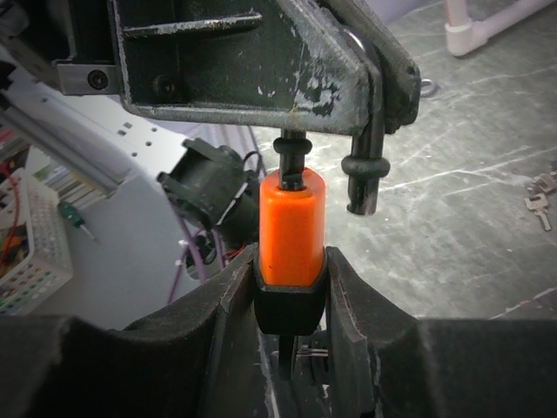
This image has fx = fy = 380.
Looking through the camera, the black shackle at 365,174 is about 3.2 in away.
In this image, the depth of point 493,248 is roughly 14.1 in.
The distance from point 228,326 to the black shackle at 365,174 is 1.7 in.
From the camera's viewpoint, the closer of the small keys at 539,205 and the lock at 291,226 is the lock.
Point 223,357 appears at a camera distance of 3.0 in.
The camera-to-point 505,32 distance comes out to 19.7 in.
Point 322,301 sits 4.7 in from the camera.
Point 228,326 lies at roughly 3.2 in from the camera.
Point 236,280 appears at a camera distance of 4.1 in.
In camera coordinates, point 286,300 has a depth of 4.6 in.
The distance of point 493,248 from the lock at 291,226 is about 12.9 in.
